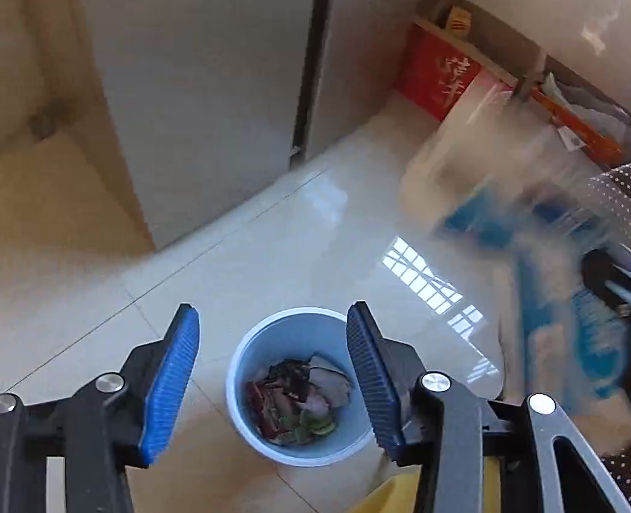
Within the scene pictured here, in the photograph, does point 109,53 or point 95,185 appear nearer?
point 109,53

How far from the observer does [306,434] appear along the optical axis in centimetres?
66.3

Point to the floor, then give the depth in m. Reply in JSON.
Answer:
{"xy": [28, 298], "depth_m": 0.729}

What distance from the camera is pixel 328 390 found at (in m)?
0.68

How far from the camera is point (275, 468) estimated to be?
0.67m

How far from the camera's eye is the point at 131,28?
1.216ft

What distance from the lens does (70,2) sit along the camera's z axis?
0.31m

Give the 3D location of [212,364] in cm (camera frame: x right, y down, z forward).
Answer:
(-21.4, 23.4, 75.8)

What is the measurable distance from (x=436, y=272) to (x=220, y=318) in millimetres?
560

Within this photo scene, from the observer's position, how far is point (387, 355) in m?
0.10

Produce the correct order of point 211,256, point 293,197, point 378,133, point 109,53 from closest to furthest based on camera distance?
point 109,53
point 211,256
point 293,197
point 378,133

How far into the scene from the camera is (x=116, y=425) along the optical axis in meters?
0.07

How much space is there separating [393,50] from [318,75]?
13.17 inches

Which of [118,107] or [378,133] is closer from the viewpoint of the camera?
[118,107]

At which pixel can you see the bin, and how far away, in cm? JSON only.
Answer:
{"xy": [294, 383], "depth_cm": 69.6}

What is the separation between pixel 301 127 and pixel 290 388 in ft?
2.04

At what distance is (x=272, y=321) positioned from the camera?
55.0cm

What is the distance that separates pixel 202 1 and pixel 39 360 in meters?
0.81

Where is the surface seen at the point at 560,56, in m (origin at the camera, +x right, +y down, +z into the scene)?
(0.853, -0.633, 0.926)
